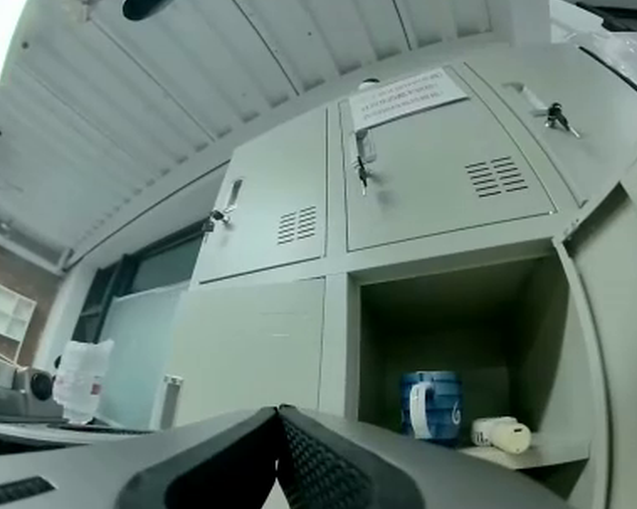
Let me know the depth of the mug at (x=429, y=405).
(1) 150 millimetres
(2) 256 millimetres
-> (2)
How distant is the mug at (x=429, y=405) from the surface at (x=131, y=162)?
(1) 2645 millimetres
(2) 11965 millimetres
(3) 25446 millimetres
(4) 5626 millimetres
-> (1)
The surface at (x=306, y=153) is how far from the surface at (x=316, y=59)?
(1) 1360 millimetres
(2) 304 millimetres
(3) 2876 millimetres
(4) 643 millimetres
-> (1)
Find the distance between the surface at (x=338, y=106) and the camera.
(1) 568 millimetres
(2) 163 millimetres
(3) 87 millimetres
(4) 304 millimetres
-> (1)
Distance of the surface at (x=207, y=68) from the lens?
(1) 5519 millimetres
(2) 1375 millimetres
(3) 2755 millimetres
-> (2)
Hey, which is nearer the camera, the surface at (x=474, y=209) or the surface at (x=131, y=162)?
(1) the surface at (x=474, y=209)
(2) the surface at (x=131, y=162)
-> (1)
The surface at (x=316, y=59) — depth?
(1) 2964 millimetres
(2) 1411 millimetres
-> (2)
Can you tell how far the surface at (x=306, y=153) is from the camera?
(1) 511 millimetres
(2) 329 millimetres
-> (1)
